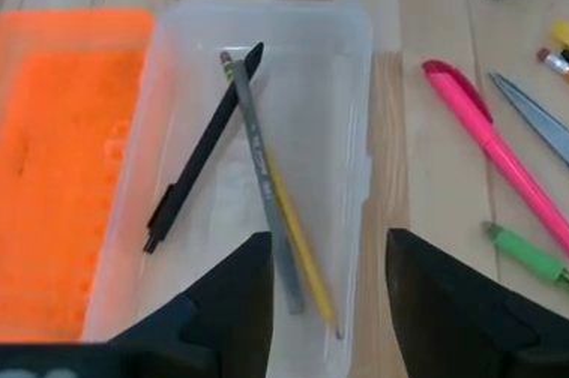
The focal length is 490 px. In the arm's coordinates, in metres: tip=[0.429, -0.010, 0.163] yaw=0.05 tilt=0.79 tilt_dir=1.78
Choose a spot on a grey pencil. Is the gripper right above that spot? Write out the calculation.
Grey pencil: at (237, 80)
Spot straight below the gripper: (359, 335)
Offset right in the picture ≈ -0.066 m
Offset up in the picture ≈ 0.149 m
Picture right, in the arm's axes = (cos(yaw), sin(yaw)) = (cos(0.05), sin(0.05)) = (0.999, 0.050)
Picture up, in the arm's axes = (-sin(yaw), cos(yaw)) = (-0.050, 0.999)
Move = offset right * picture right + offset up * picture up = -0.066 * (0.999, 0.050) + 0.149 * (-0.050, 0.999) = (-0.073, 0.146) m
Target = tip + move = (0.429, -0.010) + (-0.073, 0.146) = (0.356, 0.136) m
Distance to move = sqrt((-0.073)^2 + 0.146^2) = 0.163 m
Lined up (within 0.02 m)? 0.163 >= 0.02, so no
